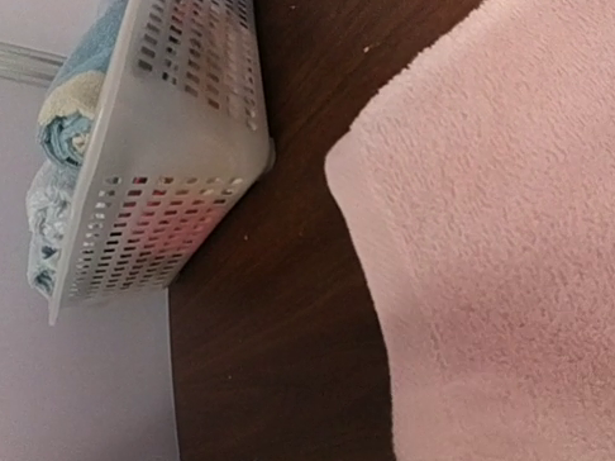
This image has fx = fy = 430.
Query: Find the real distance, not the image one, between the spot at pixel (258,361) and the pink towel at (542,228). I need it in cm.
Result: 16.8 cm
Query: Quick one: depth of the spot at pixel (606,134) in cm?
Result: 9.1 cm
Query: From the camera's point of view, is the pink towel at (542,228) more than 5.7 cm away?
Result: yes
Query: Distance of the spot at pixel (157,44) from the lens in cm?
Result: 19.2 cm
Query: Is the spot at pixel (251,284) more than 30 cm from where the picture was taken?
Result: no
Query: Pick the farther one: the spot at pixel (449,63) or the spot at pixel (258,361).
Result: the spot at pixel (258,361)
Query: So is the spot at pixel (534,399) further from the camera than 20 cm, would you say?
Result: no
